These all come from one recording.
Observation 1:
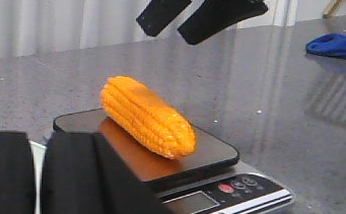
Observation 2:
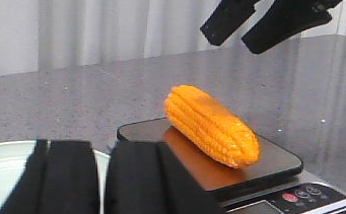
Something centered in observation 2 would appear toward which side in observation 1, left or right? left
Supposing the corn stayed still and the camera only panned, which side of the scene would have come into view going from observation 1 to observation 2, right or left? left
